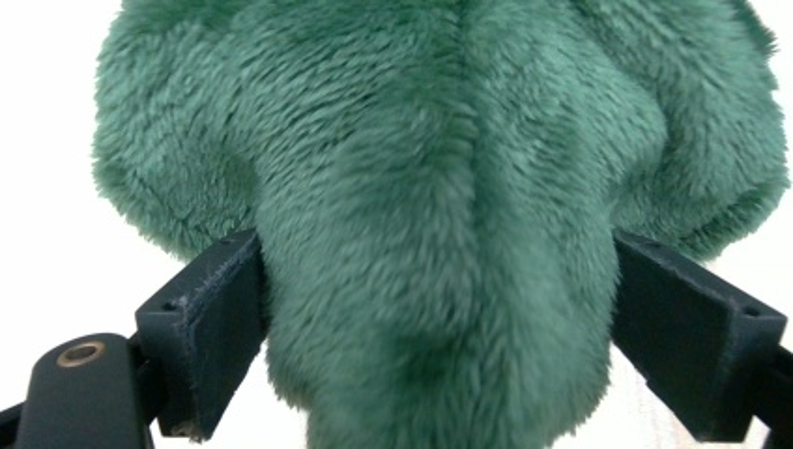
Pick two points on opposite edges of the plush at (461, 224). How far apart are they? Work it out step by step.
Actual size ≈ 14.7 cm
Edge pixels: (135, 224), (758, 224)
Apparent size = 758 − 135 = 623 px
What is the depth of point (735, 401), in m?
0.07
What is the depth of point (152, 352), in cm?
6.3
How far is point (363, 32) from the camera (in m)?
0.08
